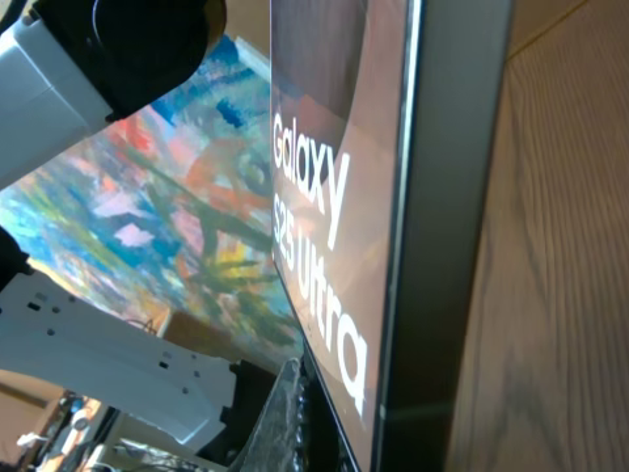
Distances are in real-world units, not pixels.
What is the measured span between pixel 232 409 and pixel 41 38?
29.0 cm

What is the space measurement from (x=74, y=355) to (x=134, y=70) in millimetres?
228

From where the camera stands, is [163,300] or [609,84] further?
[163,300]

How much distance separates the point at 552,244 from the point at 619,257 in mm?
62

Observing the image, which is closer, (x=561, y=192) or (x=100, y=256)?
(x=561, y=192)

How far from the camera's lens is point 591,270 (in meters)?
0.344

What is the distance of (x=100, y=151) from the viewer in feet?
3.427

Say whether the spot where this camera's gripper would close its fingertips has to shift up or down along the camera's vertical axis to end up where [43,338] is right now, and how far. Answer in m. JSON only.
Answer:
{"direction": "down", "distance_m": 0.039}

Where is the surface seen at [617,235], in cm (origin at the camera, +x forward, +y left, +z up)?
(34.3, -24.5, 0.0)

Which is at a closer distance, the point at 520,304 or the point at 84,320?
the point at 84,320

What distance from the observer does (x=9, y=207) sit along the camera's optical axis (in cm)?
136.9

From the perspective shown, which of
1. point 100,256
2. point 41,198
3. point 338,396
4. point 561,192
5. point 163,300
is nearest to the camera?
point 338,396

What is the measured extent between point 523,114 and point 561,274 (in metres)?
0.250

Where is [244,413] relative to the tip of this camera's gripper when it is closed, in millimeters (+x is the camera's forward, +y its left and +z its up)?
(257, 57, -113)

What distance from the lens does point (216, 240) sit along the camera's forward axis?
1.213 metres

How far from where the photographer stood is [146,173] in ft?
3.496

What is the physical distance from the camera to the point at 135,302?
1.662 meters

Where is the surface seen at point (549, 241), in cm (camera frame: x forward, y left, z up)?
(39.3, -21.7, -0.6)

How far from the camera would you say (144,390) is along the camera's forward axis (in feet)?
1.064

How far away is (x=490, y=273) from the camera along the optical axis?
1.422 ft

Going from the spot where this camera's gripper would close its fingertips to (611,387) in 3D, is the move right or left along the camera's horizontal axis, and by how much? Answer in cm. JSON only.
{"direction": "right", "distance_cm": 20.3}

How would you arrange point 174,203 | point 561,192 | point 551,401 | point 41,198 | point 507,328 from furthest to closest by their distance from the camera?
point 41,198 → point 174,203 → point 561,192 → point 507,328 → point 551,401

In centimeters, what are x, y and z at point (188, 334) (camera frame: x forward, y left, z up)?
(165.4, 49.3, -38.6)

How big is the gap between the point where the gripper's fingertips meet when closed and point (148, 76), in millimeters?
147

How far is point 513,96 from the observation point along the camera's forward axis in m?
0.569

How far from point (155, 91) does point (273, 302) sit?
123.1 centimetres

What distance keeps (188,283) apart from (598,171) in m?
1.280
